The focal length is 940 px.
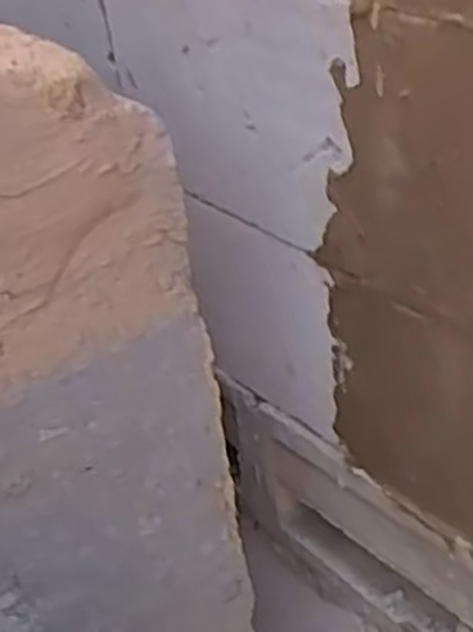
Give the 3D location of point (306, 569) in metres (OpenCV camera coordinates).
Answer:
(0.077, 0.280, 1.008)

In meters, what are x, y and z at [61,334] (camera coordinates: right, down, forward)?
(-0.119, 0.014, 0.645)

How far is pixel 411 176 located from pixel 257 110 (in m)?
0.162

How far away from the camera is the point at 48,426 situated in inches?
26.33

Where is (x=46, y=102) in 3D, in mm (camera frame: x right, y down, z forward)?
(-113, -126, 587)

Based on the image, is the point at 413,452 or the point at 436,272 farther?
the point at 413,452

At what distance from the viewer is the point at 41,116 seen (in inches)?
23.12

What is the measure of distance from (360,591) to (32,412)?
434mm

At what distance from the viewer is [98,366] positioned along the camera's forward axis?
670 millimetres

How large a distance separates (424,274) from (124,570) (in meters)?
0.346

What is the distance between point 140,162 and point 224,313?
0.986ft

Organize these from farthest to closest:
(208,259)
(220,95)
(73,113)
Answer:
(208,259)
(220,95)
(73,113)

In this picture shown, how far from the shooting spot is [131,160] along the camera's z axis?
0.625 meters

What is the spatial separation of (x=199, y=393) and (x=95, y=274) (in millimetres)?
133

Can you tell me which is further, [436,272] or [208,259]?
[208,259]

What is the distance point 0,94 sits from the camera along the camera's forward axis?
573mm

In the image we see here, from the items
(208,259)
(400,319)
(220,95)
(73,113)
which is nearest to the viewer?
(73,113)

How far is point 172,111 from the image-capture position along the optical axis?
32.72 inches

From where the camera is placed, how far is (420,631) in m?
0.846

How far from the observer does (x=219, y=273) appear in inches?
34.81

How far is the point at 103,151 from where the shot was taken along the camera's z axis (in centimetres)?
61.1

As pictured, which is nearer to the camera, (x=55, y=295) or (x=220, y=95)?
(x=55, y=295)

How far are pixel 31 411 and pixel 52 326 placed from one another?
64mm
